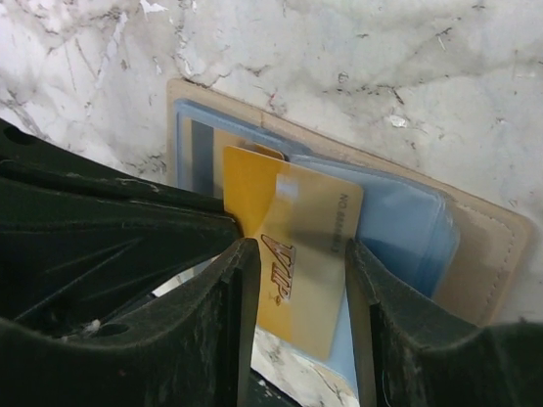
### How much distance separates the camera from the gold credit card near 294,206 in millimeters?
155 mm

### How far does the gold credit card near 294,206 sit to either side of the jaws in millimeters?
left by 3 mm

